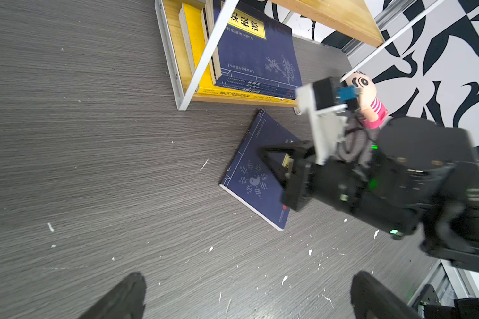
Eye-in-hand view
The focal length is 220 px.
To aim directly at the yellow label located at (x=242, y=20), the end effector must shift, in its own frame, up.
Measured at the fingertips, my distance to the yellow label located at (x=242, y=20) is 15.0 in.
